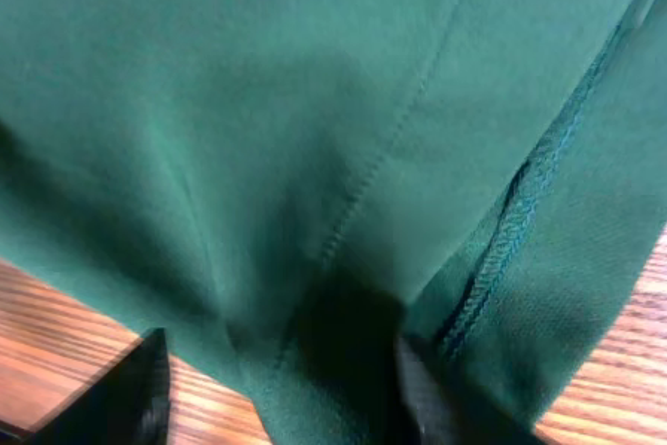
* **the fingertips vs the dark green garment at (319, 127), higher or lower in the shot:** lower
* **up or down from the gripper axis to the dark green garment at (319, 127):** up
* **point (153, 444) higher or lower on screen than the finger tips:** lower
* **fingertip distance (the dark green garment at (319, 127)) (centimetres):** 4.5
